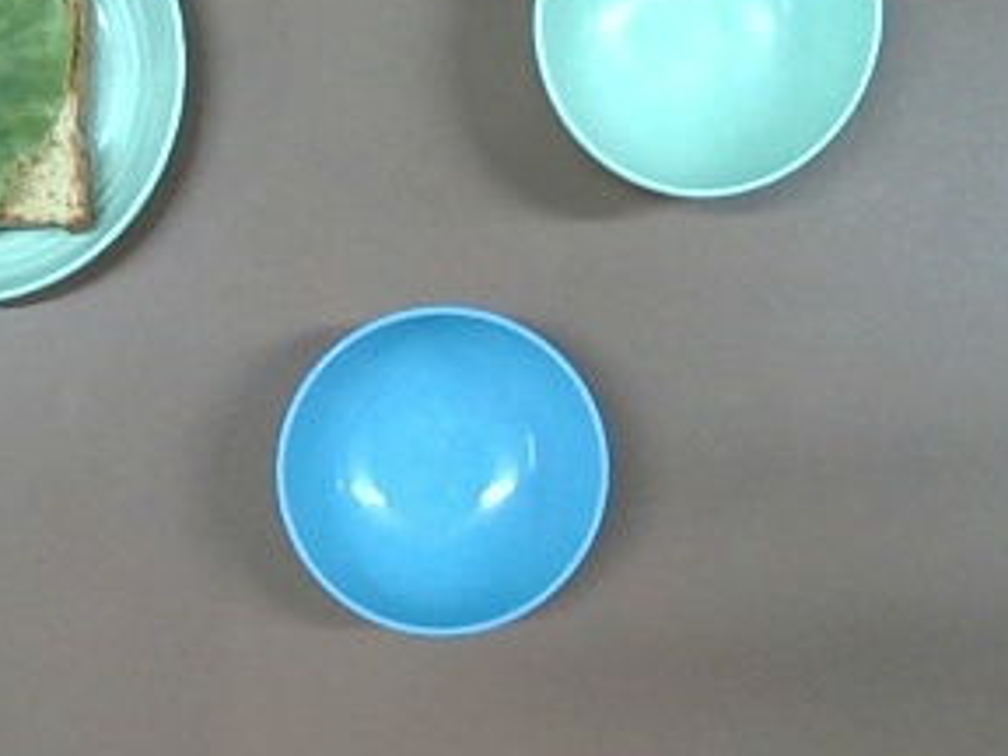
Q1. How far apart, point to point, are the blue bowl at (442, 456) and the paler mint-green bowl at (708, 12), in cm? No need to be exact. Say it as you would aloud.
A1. Twenty-two centimetres.

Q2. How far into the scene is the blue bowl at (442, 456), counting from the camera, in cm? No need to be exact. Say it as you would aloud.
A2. Sixty centimetres.

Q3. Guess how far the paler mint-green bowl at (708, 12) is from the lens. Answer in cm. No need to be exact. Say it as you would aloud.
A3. Fifty-seven centimetres.

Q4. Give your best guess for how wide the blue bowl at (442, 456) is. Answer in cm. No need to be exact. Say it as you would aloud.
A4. Fourteen centimetres.

